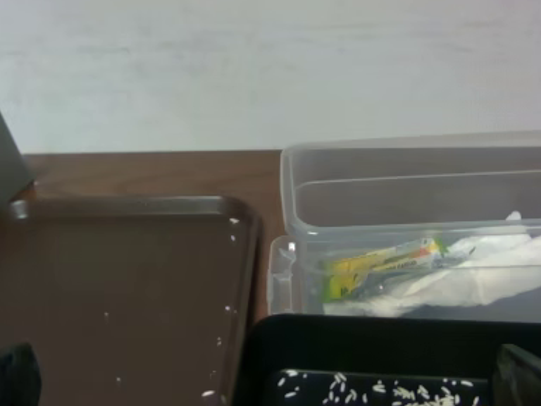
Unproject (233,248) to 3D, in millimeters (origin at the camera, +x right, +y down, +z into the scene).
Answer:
(-34, 42, 417)

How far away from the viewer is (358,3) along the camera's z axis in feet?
1.71

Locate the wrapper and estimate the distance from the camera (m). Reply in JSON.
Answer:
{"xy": [488, 269], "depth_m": 0.328}

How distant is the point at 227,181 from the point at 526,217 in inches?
12.19

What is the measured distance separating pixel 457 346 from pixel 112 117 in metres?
0.51

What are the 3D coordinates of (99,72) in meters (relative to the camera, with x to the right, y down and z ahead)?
(-0.220, -0.167, 0.584)

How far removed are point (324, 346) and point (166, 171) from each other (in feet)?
1.16

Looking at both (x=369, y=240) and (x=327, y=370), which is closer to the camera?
(x=369, y=240)

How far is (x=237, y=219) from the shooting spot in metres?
0.46

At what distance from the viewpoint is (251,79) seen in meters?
0.57

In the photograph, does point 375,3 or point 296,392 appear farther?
point 375,3

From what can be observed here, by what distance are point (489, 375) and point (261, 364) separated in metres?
0.14

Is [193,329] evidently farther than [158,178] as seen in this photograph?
No

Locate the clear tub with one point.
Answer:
(488,162)

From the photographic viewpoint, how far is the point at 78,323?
1.117 feet

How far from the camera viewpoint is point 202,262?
15.74 inches

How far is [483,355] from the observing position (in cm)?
27.7

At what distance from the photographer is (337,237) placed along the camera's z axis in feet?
0.85

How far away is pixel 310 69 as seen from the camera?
56.0cm
